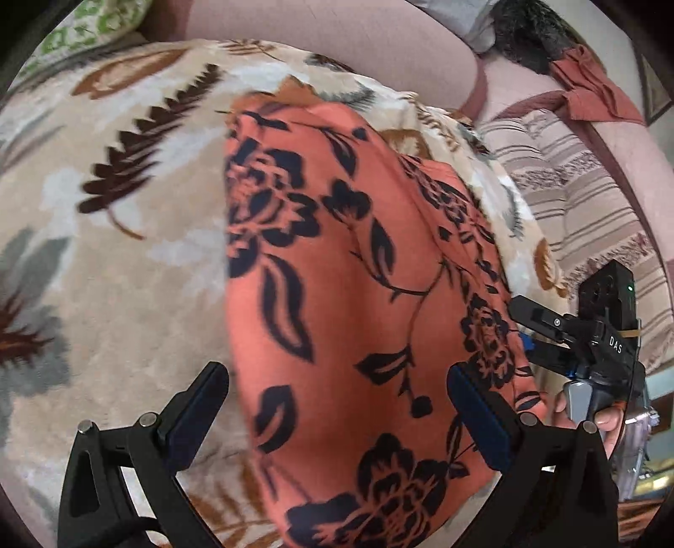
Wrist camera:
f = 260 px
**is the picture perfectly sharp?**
no, it's a bit blurry

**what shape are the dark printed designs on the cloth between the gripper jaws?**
flowers and leaves on stems

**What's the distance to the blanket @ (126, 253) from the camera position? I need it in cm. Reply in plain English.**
It's roughly 11.4 centimetres from the lens.

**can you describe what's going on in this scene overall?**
a black gripper is reaching over an orange-red cloth with a dark print, which is spread on a beige surface covered in leaf patterns. a hand holding another black device is visible on the right. behind that there's pink upholstered seating with a striped cover and some items piled on top.

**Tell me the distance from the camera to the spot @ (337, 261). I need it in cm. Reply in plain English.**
The depth is 9.8 centimetres.

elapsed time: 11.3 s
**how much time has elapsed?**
11.3 seconds have elapsed.

